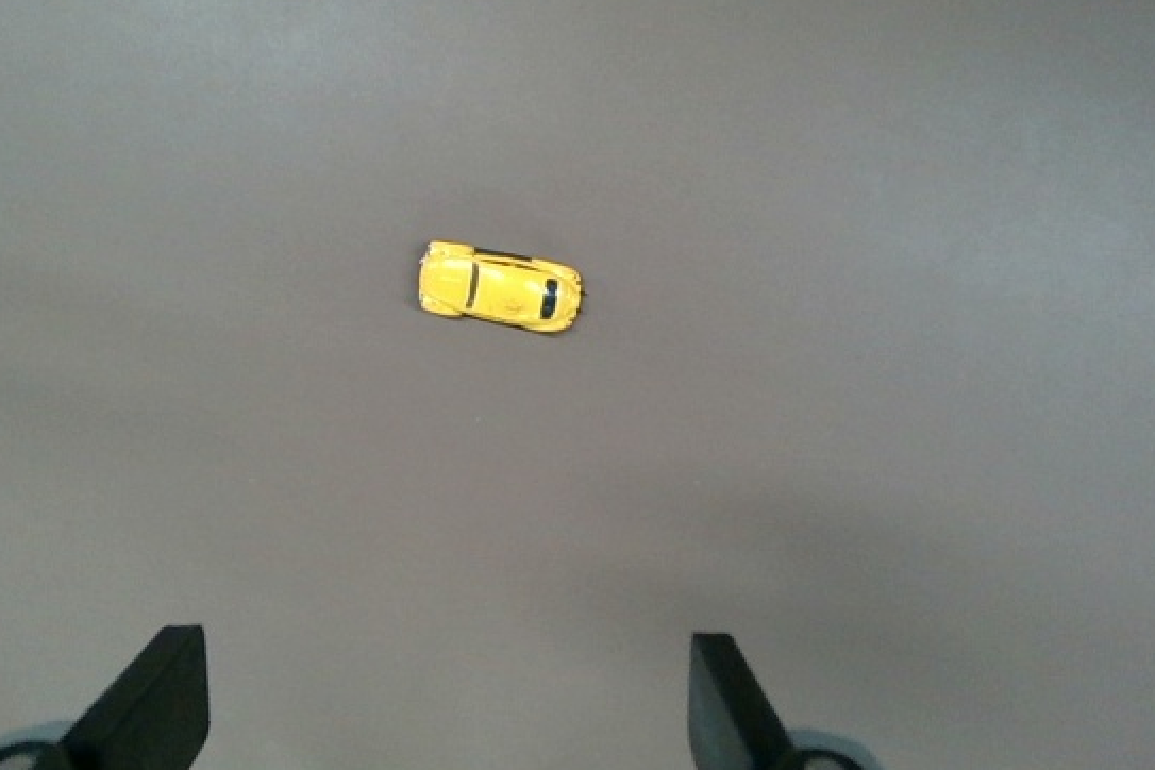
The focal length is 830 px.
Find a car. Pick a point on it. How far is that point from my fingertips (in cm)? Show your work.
Where the fingertips would meet: pixel (455, 649), depth: about 16.4 cm
Car: pixel (488, 283), depth: about 53.2 cm
Ahead = object depth - fingertip depth = 53.2 - 16.4 = 36.8 cm
Right of the fingertips: about -0.3 cm
Down from the fingertips: about -10.2 cm
Distance = sqrt(ahead^2 + right^2 + down^2) = sqrt(36.8^2 + (-0.3)^2 + (-10.2)^2) = 38.2 cm
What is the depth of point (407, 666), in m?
0.61
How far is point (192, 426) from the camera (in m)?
0.59
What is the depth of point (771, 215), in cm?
55.0
